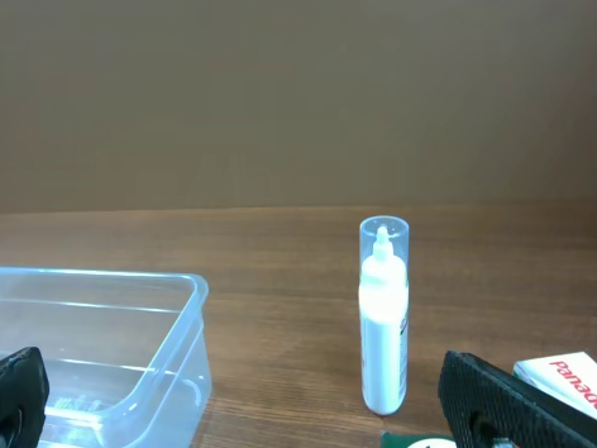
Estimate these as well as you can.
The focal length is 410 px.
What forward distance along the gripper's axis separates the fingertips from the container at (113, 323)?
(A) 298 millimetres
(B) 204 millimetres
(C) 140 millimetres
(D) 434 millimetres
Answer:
B
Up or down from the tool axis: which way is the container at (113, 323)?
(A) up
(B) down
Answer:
B
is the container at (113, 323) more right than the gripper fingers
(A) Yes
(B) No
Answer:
B
